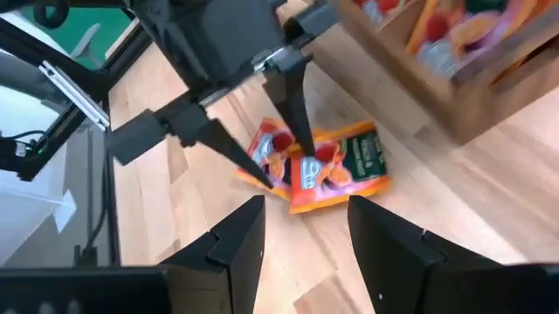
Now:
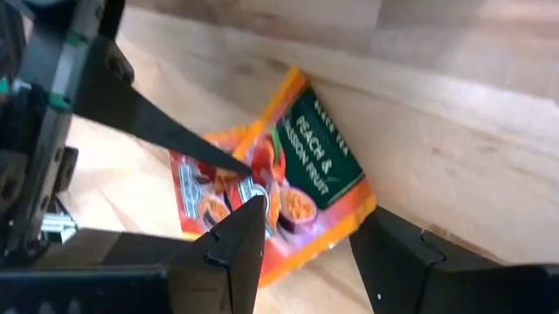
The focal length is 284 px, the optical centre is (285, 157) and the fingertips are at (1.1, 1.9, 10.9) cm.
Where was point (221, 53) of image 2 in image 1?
[333, 99]
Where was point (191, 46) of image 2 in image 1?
[320, 87]
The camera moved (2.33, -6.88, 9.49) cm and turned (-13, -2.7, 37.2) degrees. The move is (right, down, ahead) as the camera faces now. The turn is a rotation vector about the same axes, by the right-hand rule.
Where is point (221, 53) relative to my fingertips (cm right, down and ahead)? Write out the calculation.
Same point in image 1: (333, 99)
Lens distortion: small
With the camera's turn undone = (333, 99) rotated by (13, 2.7, -37.2) degrees = (280, 7)
Shift in x = 280 - 221 = 59 px
Pixels from centre = 280 - 285 = -5 px
Depth = (focal length * move right - pixels from centre * move ahead) / shift = (284 * 2.33 - (-5) * 9.49) / 59 = (661.72 - (-47.45)) / 59 = 709.17 / 59 = 12.0 cm
Right of the camera = (x - centre x) * depth / focal length = (221 - 285) * 12.0 / 284 = -2.7 cm
Down from the camera = (y - centre y) * depth / focal length = (53 - 157) * 12.0 / 284 = -4.4 cm
From the fingertips = (right, down, depth) - fingertips = (-2.7, -4.4, 12.0) - (1.1, 1.9, 10.9) = (-3.8, -6.3, 1.1) cm
Between the fingers? no
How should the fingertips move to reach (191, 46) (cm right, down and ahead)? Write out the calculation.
Same point in image 1: (320, 87)
Lens distortion: small
With the camera's turn undone = (320, 87) rotated by (13, 2.7, -37.2) degrees = (261, 5)
Shift in x = 261 - 191 = 70 px
Pixels from centre = 261 - 285 = -24 px
Depth = (focal length * move right - pixels from centre * move ahead) / shift = (284 * 2.33 - (-24) * 9.49) / 70 = (661.72 - (-227.76)) / 70 = 889.48 / 70 = 12.7 cm
Right of the camera = (x - centre x) * depth / focal length = (191 - 285) * 12.7 / 284 = -4.2 cm
Down from the camera = (y - centre y) * depth / focal length = (46 - 157) * 12.7 / 284 = -5.0 cm
From the fingertips = (right, down, depth) - fingertips = (-4.2, -5.0, 12.7) - (1.1, 1.9, 10.9) = (-5.3, -6.9, 1.8) cm
Between the fingers? no
